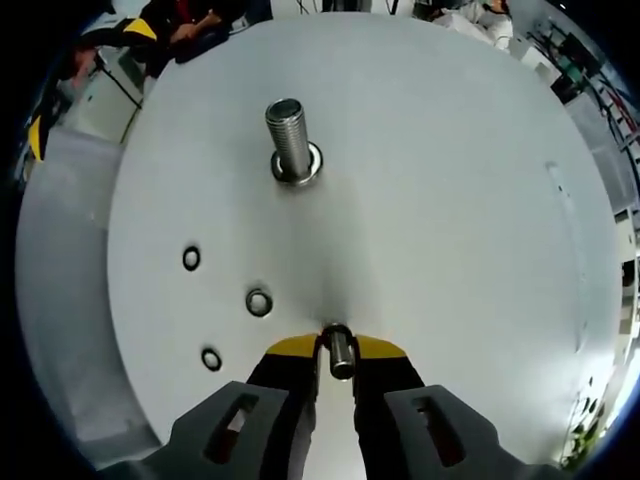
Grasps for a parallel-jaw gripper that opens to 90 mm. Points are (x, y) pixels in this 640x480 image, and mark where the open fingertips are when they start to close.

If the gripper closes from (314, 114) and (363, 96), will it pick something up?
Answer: No

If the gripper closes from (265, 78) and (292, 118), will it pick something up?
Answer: No

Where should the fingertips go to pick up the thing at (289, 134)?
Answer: [[258, 153], [326, 135]]

